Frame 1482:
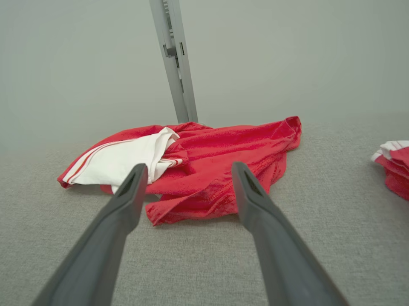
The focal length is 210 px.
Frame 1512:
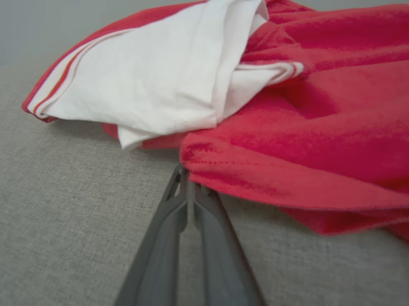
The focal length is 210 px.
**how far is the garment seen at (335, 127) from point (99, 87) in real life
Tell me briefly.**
Roughly 4.7 inches in a straight line.

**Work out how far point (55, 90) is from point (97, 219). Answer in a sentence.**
I'd say 3.7 inches.

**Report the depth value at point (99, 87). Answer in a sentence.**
I'd estimate 4.6 inches.

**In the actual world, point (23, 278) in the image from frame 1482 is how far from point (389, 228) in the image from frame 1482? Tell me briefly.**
Close to 14.5 inches.

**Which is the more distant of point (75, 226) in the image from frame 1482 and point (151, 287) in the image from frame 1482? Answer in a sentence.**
Point (75, 226) in the image from frame 1482 lies farther out.

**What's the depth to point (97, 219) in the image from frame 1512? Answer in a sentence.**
I'd say 4.4 inches.

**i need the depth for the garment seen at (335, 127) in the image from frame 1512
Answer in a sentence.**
I'd estimate 3.4 inches.

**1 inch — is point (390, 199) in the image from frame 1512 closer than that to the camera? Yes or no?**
no

